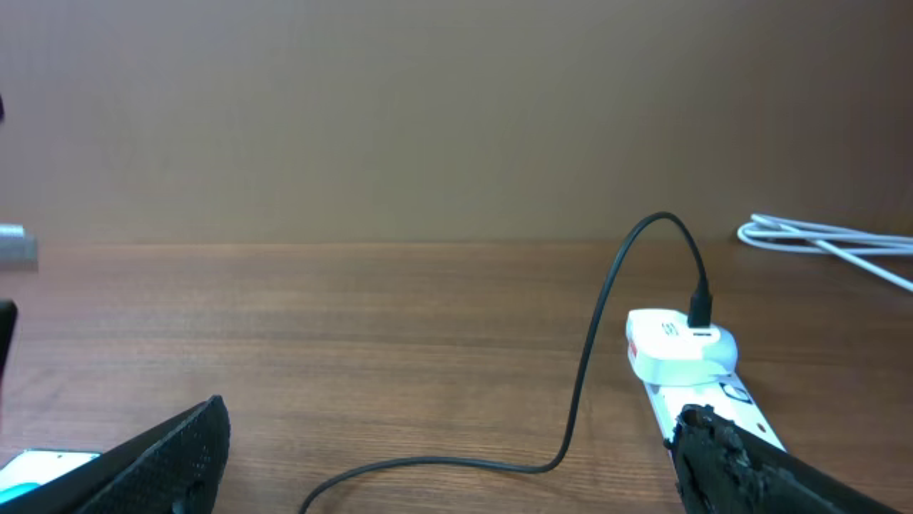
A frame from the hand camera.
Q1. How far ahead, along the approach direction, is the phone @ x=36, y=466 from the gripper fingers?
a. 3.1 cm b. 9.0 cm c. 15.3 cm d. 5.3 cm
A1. c.

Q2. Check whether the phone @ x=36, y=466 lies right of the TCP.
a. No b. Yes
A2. a.

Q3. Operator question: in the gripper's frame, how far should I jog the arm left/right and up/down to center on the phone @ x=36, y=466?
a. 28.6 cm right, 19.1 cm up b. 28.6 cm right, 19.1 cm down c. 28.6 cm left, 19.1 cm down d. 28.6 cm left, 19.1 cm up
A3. c.

